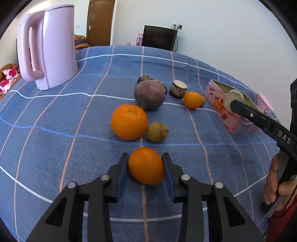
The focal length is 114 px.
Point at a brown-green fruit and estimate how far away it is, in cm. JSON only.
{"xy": [157, 132], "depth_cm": 13.6}
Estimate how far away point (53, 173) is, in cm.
9.0
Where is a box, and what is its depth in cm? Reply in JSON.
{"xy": [225, 111], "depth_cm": 20.5}
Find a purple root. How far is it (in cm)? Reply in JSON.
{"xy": [149, 95], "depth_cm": 15.9}
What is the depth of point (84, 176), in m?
0.100
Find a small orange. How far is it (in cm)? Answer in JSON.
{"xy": [145, 166], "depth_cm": 9.8}
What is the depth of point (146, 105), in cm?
17.0
